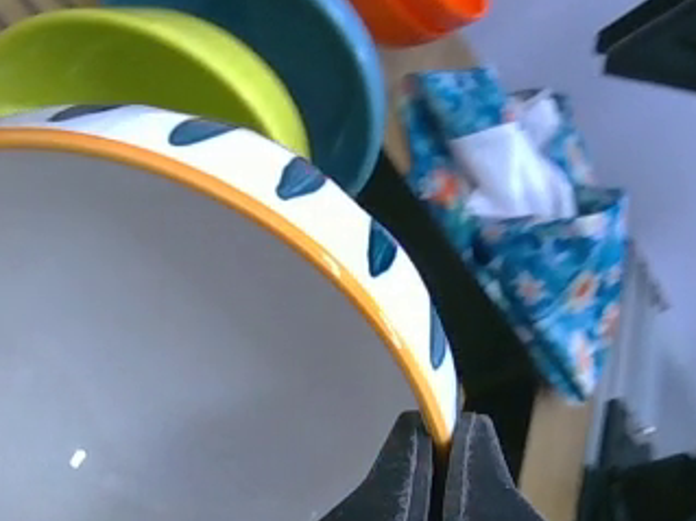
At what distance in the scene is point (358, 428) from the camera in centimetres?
15.6

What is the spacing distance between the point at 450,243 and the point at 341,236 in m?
0.302

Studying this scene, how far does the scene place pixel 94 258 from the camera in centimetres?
15.8

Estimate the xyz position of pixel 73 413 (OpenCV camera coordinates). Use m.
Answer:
(-0.054, 0.030, 0.177)

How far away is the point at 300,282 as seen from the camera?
146mm

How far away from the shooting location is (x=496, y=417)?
440mm

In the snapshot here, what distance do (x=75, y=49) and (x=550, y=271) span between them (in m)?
0.330

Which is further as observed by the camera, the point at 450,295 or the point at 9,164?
the point at 450,295

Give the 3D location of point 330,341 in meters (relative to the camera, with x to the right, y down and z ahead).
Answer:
(-0.003, 0.014, 0.151)

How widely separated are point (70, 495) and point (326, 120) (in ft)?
0.681

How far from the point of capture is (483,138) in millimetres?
575

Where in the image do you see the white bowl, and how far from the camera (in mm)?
[68,347], 171 mm

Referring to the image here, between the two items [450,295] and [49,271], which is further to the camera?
[450,295]

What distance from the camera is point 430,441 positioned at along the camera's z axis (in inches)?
5.00

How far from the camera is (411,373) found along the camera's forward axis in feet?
0.421

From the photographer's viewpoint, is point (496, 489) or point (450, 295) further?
point (450, 295)

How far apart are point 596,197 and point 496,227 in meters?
0.103

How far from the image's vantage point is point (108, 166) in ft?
0.468
